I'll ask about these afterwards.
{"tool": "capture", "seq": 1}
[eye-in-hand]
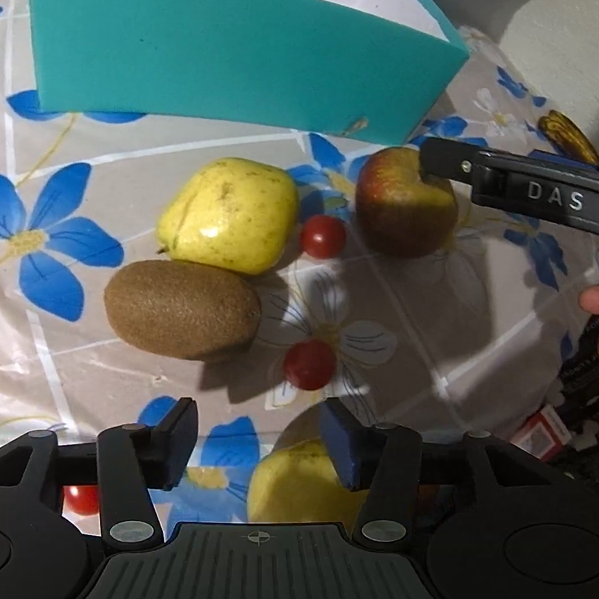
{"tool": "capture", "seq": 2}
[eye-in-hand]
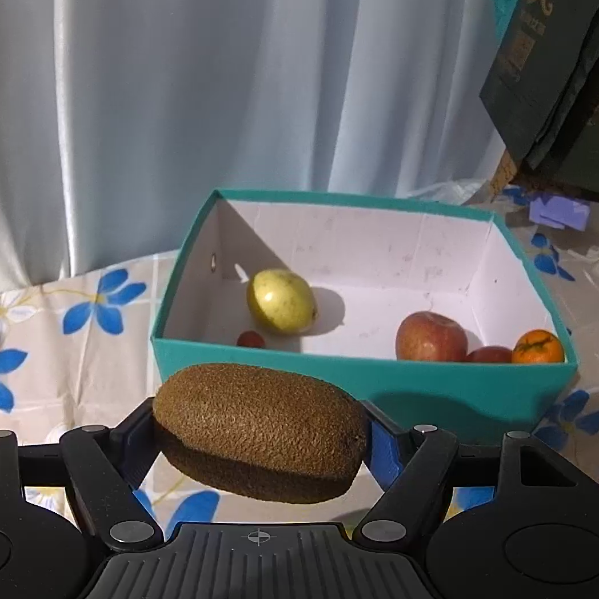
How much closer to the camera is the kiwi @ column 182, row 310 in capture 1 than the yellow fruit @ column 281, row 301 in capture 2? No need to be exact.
8 in.
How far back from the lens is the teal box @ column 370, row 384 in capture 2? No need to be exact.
Approximately 10 in.
